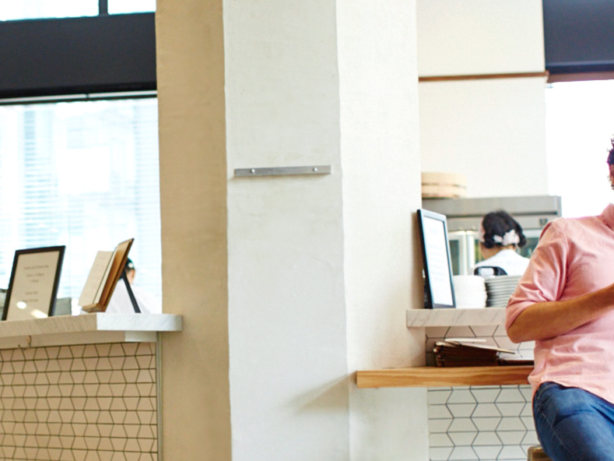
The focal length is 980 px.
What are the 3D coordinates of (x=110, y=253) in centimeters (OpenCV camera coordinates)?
(-70, 8, 355)

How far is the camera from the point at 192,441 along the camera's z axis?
2.85 m

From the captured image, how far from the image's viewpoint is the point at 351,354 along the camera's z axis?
8.91 ft

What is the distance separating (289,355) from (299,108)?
0.70 metres

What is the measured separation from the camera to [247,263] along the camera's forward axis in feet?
9.07

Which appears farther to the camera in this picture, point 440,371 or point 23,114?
point 23,114

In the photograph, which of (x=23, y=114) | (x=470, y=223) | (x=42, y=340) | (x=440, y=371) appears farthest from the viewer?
(x=23, y=114)

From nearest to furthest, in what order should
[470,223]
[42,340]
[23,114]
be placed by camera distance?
[42,340] < [470,223] < [23,114]

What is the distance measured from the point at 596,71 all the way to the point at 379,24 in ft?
13.1

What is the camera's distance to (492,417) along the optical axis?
297cm

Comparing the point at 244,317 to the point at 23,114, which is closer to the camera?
the point at 244,317

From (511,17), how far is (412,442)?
424 cm

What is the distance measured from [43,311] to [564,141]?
4.06 metres

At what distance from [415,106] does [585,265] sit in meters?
0.90

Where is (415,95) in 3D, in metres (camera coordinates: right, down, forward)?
(0.34, -0.43, 3.10)

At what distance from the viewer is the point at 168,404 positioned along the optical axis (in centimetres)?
293

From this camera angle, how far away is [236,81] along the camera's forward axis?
2817mm

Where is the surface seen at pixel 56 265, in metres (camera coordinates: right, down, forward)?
(-0.96, 0.14, 3.80)

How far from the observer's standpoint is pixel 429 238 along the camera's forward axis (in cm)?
306

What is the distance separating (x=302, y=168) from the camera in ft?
9.03

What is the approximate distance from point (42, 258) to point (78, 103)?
347 centimetres

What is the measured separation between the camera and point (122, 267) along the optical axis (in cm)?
326

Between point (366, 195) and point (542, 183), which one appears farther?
point (542, 183)
